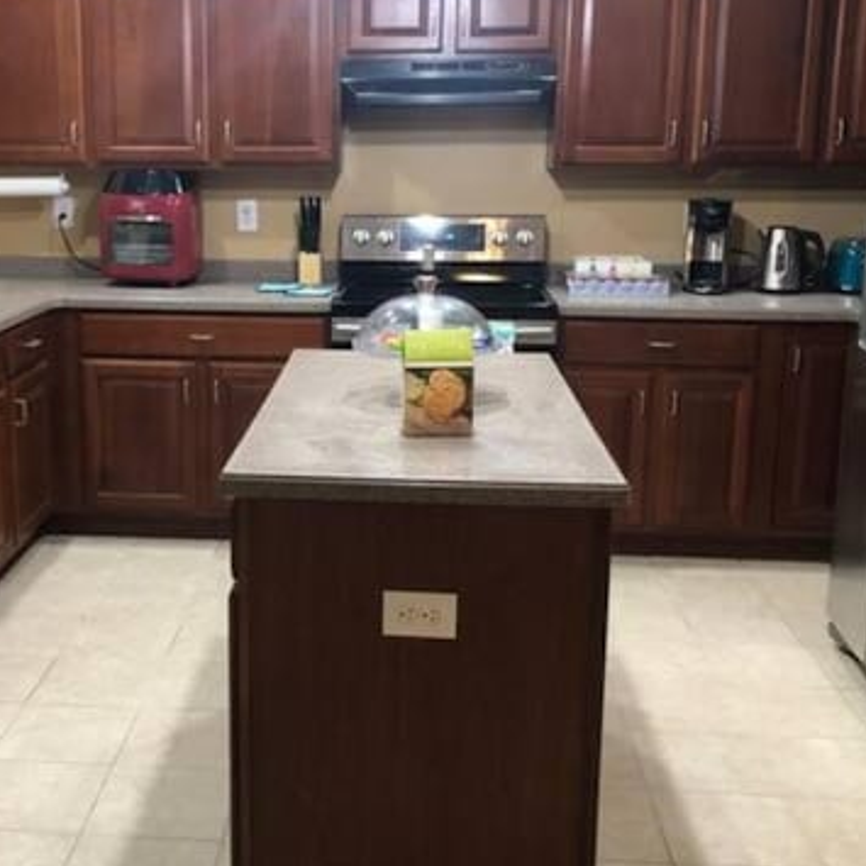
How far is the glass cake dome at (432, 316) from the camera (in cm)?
268.6
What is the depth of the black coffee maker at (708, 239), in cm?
437.9
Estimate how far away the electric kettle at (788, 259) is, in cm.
429.7
